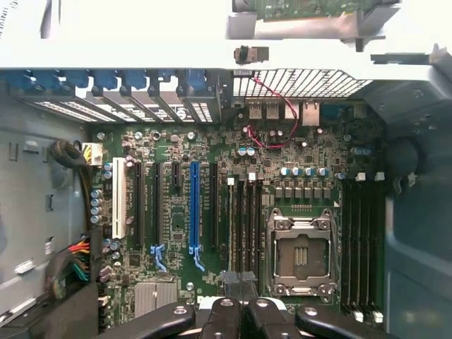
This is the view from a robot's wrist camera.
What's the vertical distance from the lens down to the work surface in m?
About 0.309 metres
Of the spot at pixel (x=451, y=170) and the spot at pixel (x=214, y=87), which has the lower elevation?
The spot at pixel (x=451, y=170)
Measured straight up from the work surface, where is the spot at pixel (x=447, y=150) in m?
About 0.089 metres
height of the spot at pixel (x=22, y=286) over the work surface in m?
About 0.088 metres
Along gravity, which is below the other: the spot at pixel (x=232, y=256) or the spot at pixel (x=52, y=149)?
The spot at pixel (x=232, y=256)
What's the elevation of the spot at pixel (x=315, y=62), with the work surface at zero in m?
About 0.157 metres
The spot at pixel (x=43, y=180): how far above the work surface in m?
About 0.068 metres
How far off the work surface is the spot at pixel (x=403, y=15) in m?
About 0.000 metres
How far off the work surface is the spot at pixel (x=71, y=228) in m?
About 0.022 metres
